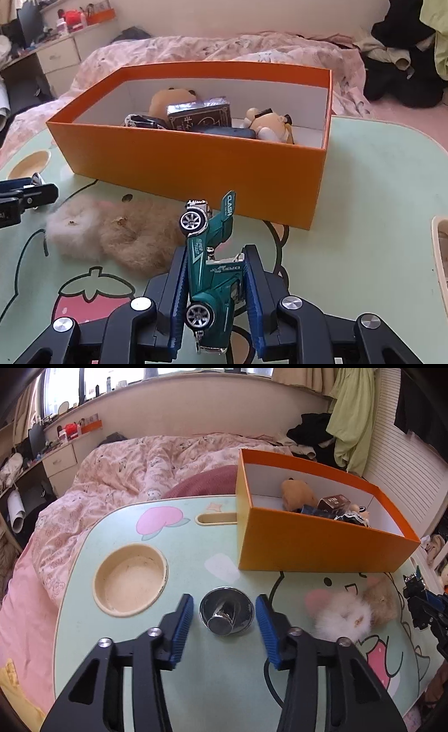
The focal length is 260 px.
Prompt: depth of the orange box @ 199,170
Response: 16 cm.

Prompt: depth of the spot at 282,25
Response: 119 cm.

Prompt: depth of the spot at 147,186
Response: 20 cm.

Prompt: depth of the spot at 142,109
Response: 32 cm.

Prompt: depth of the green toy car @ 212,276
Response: 10 cm.

